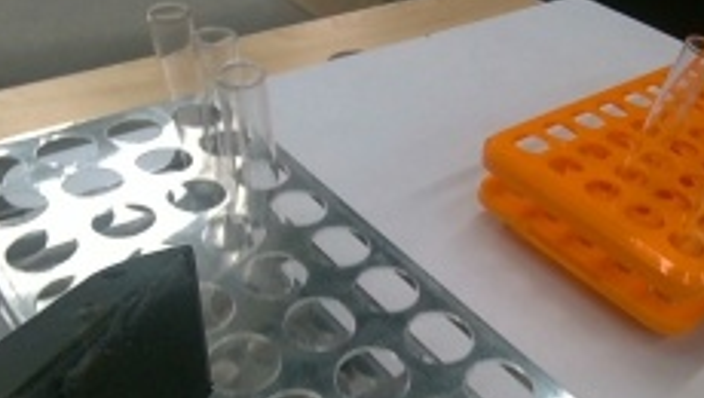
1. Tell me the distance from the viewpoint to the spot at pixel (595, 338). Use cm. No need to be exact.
28
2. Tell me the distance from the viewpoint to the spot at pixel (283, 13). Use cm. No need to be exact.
226
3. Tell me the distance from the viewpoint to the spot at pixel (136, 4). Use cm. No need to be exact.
227
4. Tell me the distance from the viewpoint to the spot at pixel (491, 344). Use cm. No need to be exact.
18
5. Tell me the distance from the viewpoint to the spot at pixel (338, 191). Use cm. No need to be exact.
36
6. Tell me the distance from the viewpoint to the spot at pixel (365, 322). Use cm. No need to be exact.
18
